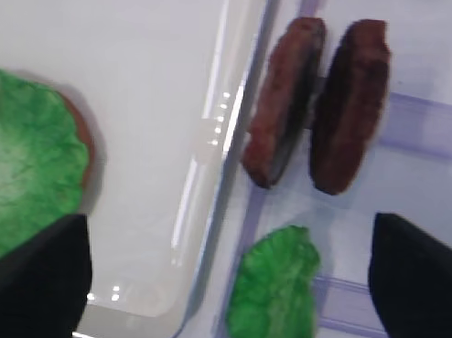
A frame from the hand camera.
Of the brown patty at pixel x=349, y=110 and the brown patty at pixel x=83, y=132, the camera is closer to the brown patty at pixel x=349, y=110.
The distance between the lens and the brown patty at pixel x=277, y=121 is 19.9 cm.
